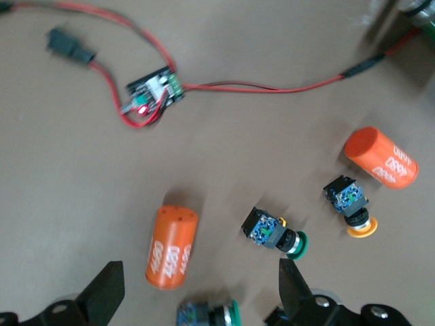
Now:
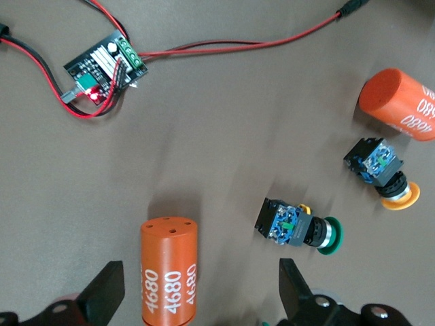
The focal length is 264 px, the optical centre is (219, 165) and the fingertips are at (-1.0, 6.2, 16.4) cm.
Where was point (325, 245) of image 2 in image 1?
[292, 252]
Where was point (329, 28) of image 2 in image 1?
[333, 85]
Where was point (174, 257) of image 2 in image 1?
[177, 237]
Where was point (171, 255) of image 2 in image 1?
[175, 235]
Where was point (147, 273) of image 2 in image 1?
[156, 244]
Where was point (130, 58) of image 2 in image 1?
[174, 87]
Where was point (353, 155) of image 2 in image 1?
[330, 188]
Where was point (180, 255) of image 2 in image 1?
[181, 237]
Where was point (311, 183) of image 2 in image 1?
[292, 203]
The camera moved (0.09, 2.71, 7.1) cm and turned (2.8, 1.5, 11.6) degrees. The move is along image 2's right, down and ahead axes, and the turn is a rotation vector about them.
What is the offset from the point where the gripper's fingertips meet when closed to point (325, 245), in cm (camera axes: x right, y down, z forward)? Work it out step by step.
In image 1: (292, 252)
Lens distortion: small
Without the rotation = (292, 252) rotated by (-2.8, -1.5, -11.6) degrees = (303, 250)
Shift in x = 303 - 325 = -22 px
Pixels from centre = 303 - 219 = 84 px
Depth = (focal length * move right - pixels from centre * move ahead) / shift = (264 * 0.09 - 84 * 7.1) / (-22) = (23.76 - 596.4) / (-22) = -572.64 / (-22) = 26.0 cm
Right of the camera = (x - centre x) * depth / focal length = (325 - 219) * 26.0 / 264 = 10.4 cm
Down from the camera = (y - centre y) * depth / focal length = (245 - 165) * 26.0 / 264 = 7.9 cm
Offset = (right, down, depth) - fingertips = (10.4, 7.9, 26.0) - (-1.0, 6.2, 16.4) = (11.4, 1.7, 9.6) cm
Would the fingertips close on that exact spot? no
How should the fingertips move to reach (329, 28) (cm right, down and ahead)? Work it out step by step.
In image 1: (333, 85)
Lens distortion: small
Without the rotation = (333, 85) rotated by (-2.8, -1.5, -11.6) degrees = (307, 80)
Shift in y = 80 - 28 = 52 px
Pixels from centre = 80 - 165 = -85 px
Depth = (focal length * move down - pixels from centre * move ahead) / shift = (264 * 2.71 - (-85) * 7.1) / 52 = (715.44 - (-603.5)) / 52 = 1318.94 / 52 = 25.4 cm
Right of the camera ≈ 10.7 cm
Down from the camera ≈ -13.4 cm
Offset = (right, down, depth) - fingertips = (10.7, -13.4, 25.4) - (-1.0, 6.2, 16.4) = (11.7, -19.6, 9.0) cm
Would the fingertips close on that exact spot? no
